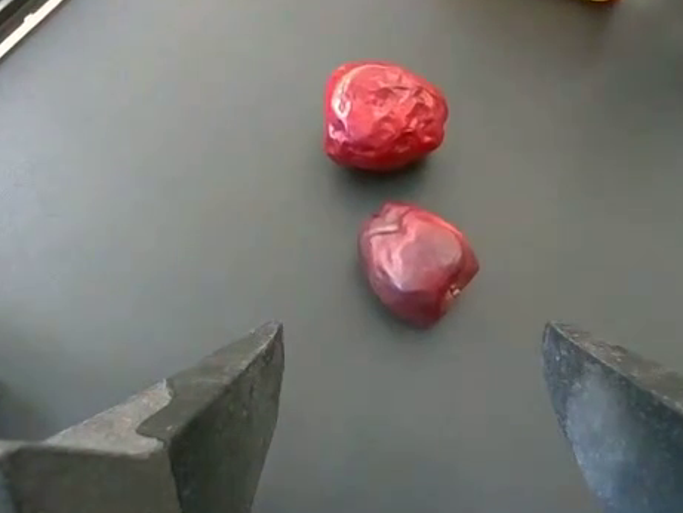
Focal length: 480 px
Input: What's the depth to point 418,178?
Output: ~36.3 cm
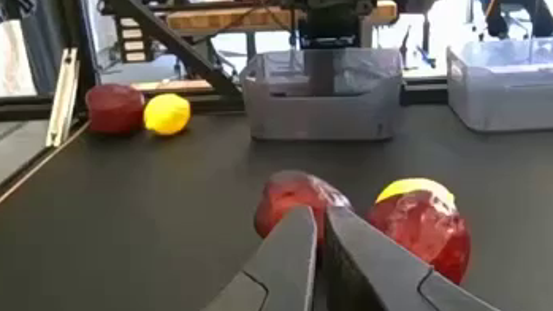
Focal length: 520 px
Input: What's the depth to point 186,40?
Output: ~76.3 cm
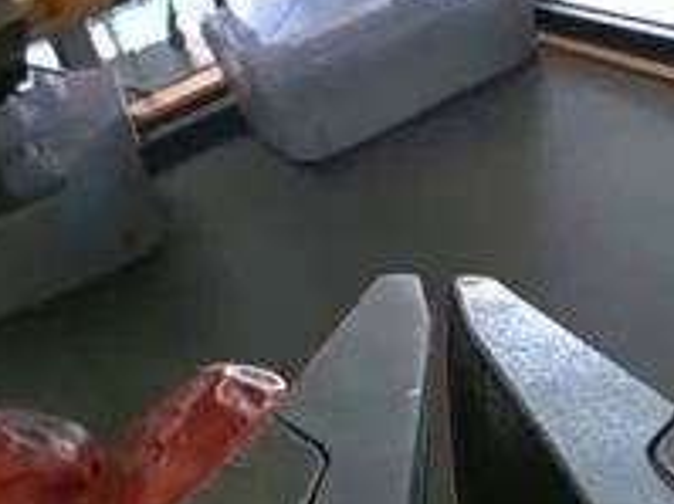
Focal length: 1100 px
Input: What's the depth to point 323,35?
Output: ~64.1 cm
